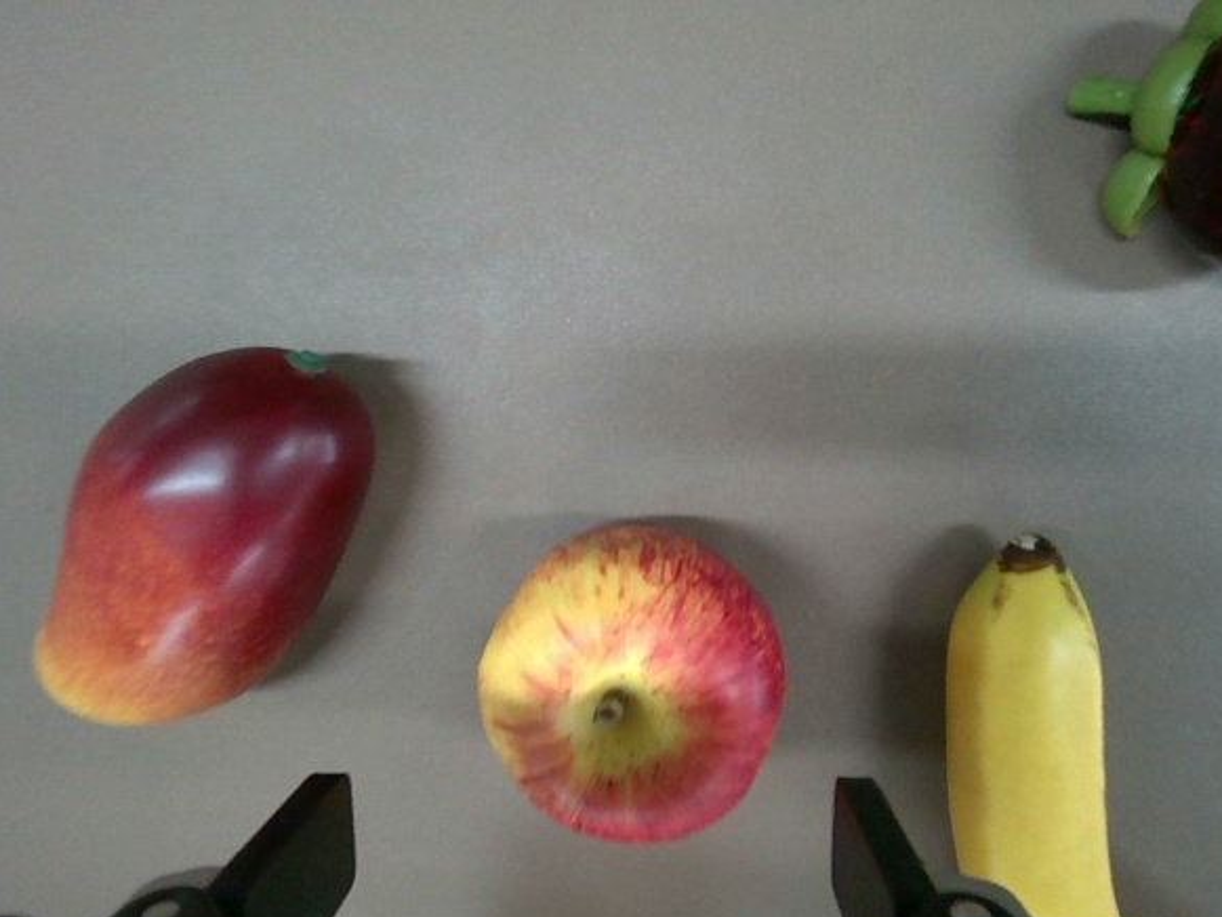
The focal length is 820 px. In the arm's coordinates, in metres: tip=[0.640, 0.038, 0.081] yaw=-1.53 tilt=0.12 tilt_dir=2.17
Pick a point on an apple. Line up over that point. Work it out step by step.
Apple: at (629, 671)
Going straight down, the gripper lands at: (607, 776)
Gap right in the picture ≈ 0.006 m
Gap up in the picture ≈ 0.025 m
Picture right, in the arm's axes = (cos(yaw), sin(yaw)) = (cos(-1.53), sin(-1.53)) = (0.041, -0.999)
Picture up, in the arm's axes = (-sin(yaw), cos(yaw)) = (0.999, 0.041)
Move = gap right × picture right + gap up × picture up = 0.006 × (0.041, -0.999) + 0.025 × (0.999, 0.041) = (0.025, -0.005) m
New position = tip + move = (0.640, 0.038) + (0.025, -0.005) = (0.665, 0.033) m
Distance to move = √(0.025² + (-0.005)²) = 0.025 m
Lined up to begin with (within 0.02 m)? 0.025 ≥ 0.02, so no
